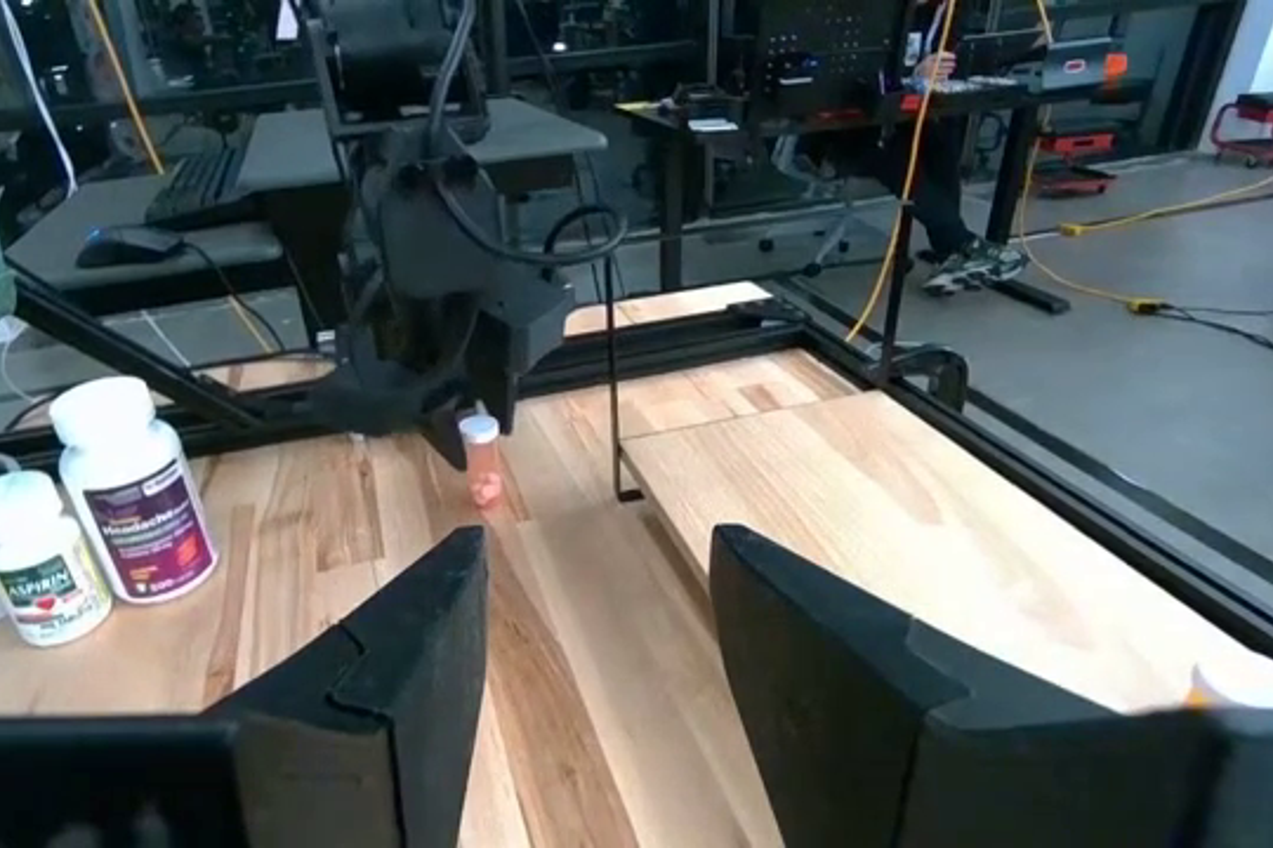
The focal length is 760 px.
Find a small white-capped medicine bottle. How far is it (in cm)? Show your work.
Location: (128, 481)
Opposite edges: (93, 383), (169, 598)
Span in pixels = sqrt((169 - 93)^2 + (598 - 383)^2) = 228 px
Actual span ≈ 13.5 cm
Distance from the camera = focal length * actual span / span in pixels = 760 * 13.5 / 228 = 45.0 cm
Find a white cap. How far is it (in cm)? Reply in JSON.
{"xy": [17, 502], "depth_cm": 41.0}
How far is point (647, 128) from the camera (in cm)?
257.5
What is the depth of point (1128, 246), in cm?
328.6
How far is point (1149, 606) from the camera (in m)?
0.350
